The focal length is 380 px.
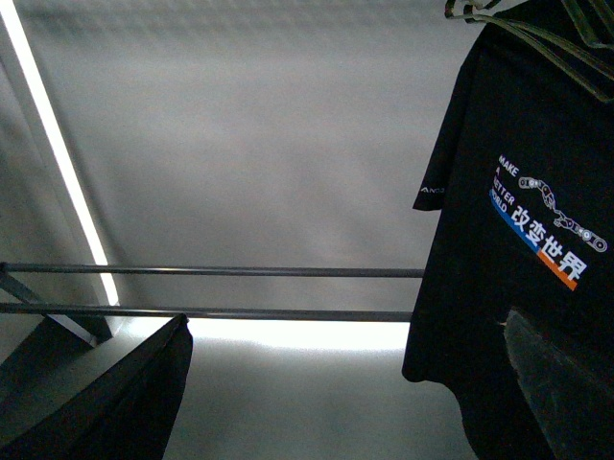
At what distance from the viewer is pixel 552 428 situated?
0.273ft

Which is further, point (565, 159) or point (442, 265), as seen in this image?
point (442, 265)

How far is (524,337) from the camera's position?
9.1cm

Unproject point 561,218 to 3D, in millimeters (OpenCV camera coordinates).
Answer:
(324, -20, 482)

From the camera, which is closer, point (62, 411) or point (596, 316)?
point (62, 411)

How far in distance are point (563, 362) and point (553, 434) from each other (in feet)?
0.058

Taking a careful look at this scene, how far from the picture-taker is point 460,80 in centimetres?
60.7

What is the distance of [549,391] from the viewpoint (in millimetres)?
83

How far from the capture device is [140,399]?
2.96 inches

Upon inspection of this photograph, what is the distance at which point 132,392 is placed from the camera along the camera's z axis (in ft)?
0.238

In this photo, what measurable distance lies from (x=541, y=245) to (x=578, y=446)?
521 mm

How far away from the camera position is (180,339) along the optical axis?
9.3cm

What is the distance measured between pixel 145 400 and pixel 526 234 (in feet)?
1.927

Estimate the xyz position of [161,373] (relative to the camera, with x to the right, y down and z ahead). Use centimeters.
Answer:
(-3.2, 3.0, 8.3)

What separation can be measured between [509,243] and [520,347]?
559 mm

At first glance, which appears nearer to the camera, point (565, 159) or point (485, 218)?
point (565, 159)

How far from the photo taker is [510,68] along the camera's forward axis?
506 millimetres

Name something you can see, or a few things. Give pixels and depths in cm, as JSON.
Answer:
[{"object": "clothes", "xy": [523, 241], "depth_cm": 55.6}]
